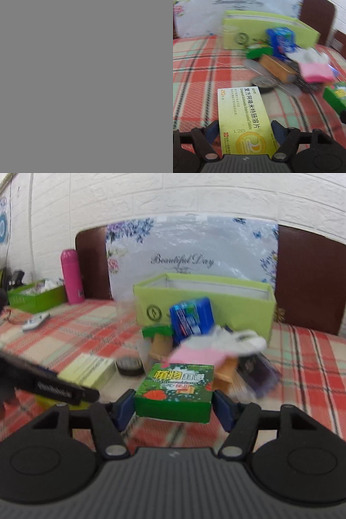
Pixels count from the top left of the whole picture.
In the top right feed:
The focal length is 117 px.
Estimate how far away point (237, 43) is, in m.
0.282
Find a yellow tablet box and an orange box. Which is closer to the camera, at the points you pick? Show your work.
Yellow tablet box: pixel (243, 121), depth ≈ 13.1 cm
Orange box: pixel (276, 68), depth ≈ 20.8 cm
Comparison: 13.1 < 20.8
Closer to the camera: yellow tablet box
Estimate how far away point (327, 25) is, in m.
0.373
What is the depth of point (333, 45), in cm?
44.6
